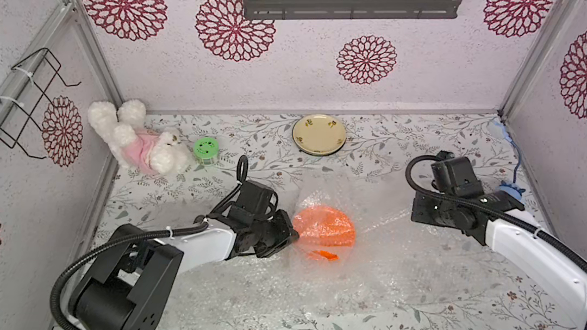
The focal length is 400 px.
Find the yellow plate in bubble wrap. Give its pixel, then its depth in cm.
(318, 135), 116.0 cm
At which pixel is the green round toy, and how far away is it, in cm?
(204, 147), 109.2 cm
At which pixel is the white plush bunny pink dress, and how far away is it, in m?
(154, 152), 1.003 m
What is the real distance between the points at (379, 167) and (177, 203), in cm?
54.6
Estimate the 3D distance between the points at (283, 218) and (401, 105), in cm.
62.6
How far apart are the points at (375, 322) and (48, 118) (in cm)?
85.1
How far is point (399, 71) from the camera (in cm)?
117.3
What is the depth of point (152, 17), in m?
1.030
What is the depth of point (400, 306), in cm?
86.8
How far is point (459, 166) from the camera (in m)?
0.669
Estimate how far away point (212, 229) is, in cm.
65.0
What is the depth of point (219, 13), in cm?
102.1
